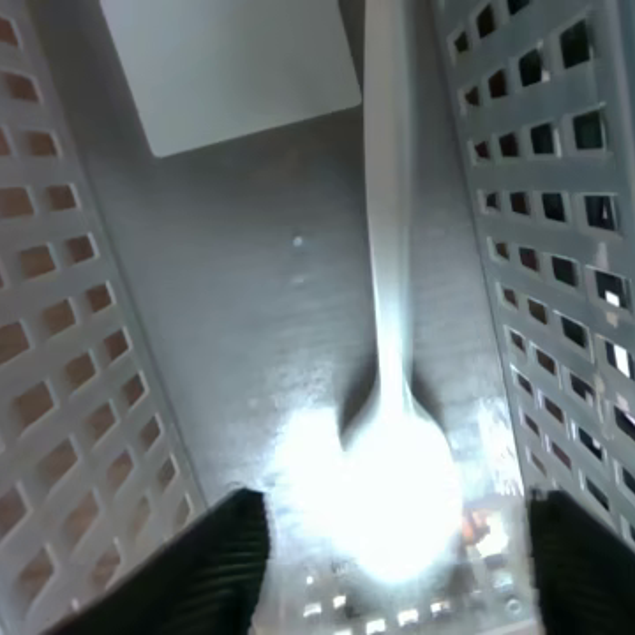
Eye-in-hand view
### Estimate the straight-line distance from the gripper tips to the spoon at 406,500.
10.0 cm

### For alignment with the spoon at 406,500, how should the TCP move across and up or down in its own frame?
right 0.6 cm, down 6.7 cm

